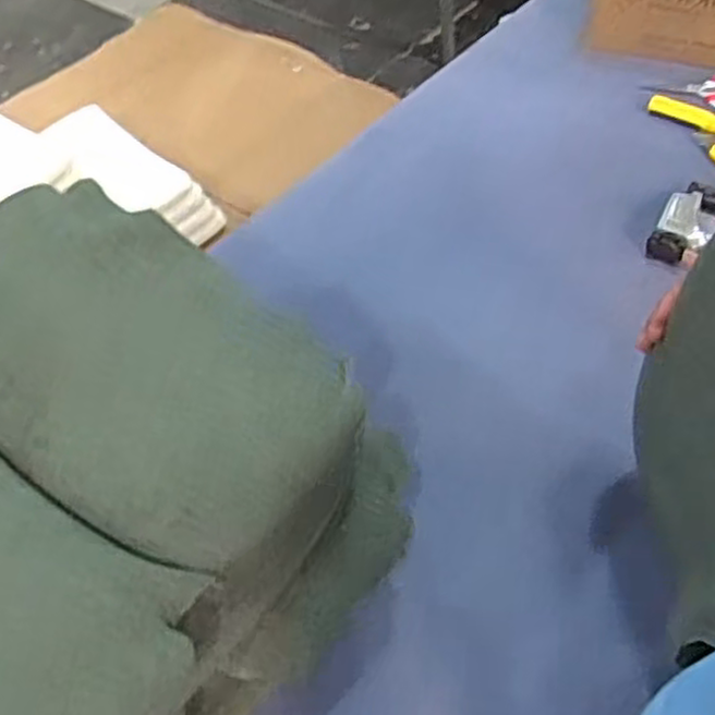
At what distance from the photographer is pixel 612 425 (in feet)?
2.748

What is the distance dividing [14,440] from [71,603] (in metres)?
0.174

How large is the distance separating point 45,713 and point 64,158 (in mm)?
1428

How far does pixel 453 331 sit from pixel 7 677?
595 millimetres

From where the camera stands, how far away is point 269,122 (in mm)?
2234

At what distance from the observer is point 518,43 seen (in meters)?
1.259

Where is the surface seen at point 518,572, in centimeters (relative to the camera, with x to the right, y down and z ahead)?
(15.6, 20.9, 76.1)

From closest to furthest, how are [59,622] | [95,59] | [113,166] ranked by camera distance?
[59,622], [113,166], [95,59]

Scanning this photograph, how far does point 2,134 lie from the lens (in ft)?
5.429

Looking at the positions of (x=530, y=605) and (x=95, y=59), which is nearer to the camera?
(x=530, y=605)

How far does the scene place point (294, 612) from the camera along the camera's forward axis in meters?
0.612

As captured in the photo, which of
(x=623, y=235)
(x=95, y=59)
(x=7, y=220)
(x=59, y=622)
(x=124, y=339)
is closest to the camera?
(x=59, y=622)

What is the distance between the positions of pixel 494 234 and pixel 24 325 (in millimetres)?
568

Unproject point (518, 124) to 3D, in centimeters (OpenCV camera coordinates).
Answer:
(23.4, -33.9, 112.9)

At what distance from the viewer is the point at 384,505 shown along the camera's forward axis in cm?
66.0

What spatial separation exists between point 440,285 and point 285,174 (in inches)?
52.56

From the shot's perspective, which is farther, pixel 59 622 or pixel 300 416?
pixel 300 416

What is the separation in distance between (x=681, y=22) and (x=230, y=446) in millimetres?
922

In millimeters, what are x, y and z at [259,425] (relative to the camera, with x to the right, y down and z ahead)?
(-73, 51, 602)

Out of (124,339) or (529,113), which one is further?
(529,113)

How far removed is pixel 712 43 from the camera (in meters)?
1.094

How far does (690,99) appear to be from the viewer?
1084mm

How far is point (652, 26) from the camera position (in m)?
1.113
